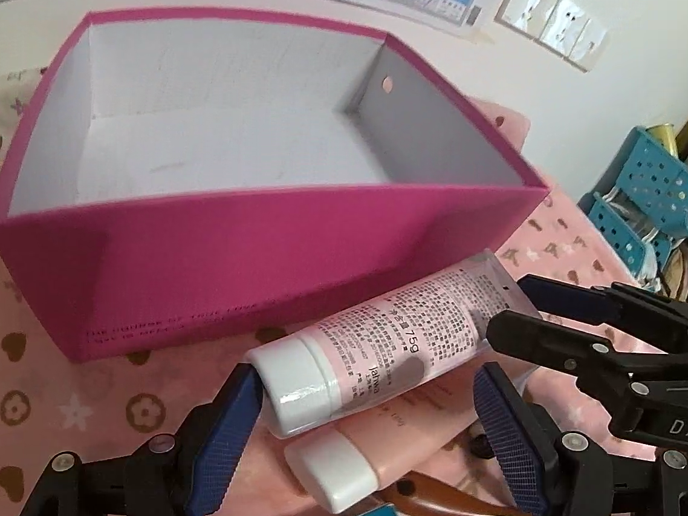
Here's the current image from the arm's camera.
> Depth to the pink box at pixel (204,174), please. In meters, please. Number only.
0.260
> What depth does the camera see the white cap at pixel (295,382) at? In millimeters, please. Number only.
108
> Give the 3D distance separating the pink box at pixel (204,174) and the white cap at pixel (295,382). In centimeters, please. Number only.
21.4
